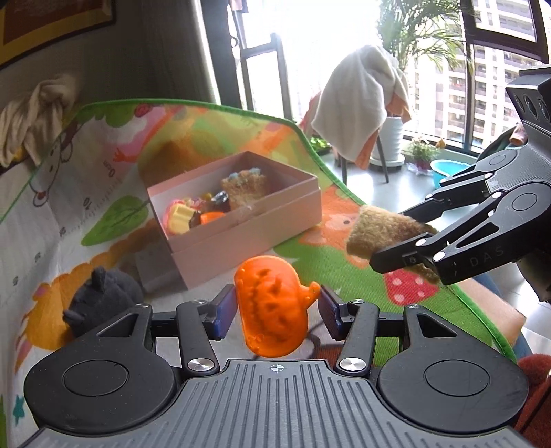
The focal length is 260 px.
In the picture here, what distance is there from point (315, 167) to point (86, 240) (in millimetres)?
473

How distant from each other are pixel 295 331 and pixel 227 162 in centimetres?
36.8

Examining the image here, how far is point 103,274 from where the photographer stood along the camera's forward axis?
0.193m

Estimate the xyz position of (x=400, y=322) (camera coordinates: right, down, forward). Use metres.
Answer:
(0.048, 0.036, 0.086)

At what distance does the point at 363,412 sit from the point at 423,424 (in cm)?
1.5

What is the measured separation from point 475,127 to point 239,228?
2139mm

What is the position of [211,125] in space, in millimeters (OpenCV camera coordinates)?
(-133, -209, 487)

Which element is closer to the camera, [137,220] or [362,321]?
[362,321]

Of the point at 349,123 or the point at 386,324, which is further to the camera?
the point at 349,123

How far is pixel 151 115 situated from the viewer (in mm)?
473

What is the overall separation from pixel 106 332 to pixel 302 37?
295.2 centimetres

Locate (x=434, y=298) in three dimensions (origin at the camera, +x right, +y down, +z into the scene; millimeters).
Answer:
(153, 68, 211)

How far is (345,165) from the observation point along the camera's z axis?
138.3cm

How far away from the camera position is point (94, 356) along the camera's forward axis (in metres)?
0.054

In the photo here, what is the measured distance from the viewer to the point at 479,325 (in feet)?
0.540

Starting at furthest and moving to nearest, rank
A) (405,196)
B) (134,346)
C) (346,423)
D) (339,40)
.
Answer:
1. (339,40)
2. (405,196)
3. (134,346)
4. (346,423)

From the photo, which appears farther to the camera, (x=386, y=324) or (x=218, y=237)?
(x=218, y=237)

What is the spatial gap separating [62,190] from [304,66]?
104.11 inches

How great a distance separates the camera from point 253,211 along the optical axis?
0.918 feet

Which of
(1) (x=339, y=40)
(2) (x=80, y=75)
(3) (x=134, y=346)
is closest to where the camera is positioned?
(3) (x=134, y=346)

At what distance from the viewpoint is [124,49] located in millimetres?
813

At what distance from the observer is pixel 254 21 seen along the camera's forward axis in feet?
7.349

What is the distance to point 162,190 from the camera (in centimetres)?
39.2
